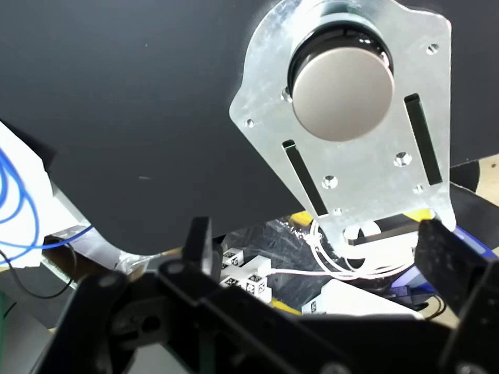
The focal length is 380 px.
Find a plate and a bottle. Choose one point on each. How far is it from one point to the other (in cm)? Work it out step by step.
Plate: pixel (367, 164), depth ≈ 35.9 cm
Bottle: pixel (341, 88), depth ≈ 20.7 cm
Gap across the image ≈ 7.0 cm
Depth gap = 35.9 − 20.7 = 15.2 cm
Straight-line distance = √(gap across the image² + depth gap²) = √(7.0² + 15.2²) = 16.7 cm
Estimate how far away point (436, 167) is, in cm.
35.2
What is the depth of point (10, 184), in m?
0.502
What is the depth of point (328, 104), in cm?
21.4
